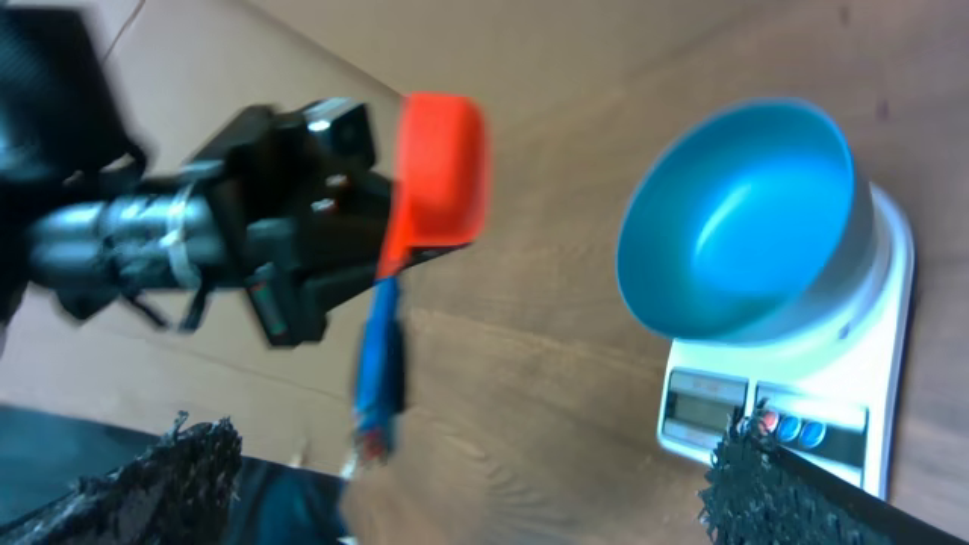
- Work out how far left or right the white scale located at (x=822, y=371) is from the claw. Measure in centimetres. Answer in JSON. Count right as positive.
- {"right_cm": 20.9}
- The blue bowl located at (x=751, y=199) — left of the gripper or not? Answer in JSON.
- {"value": false}
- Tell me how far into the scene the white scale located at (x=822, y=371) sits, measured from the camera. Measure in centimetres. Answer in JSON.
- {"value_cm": 29.9}
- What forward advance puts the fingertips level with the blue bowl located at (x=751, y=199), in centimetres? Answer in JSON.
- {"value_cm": 28.3}
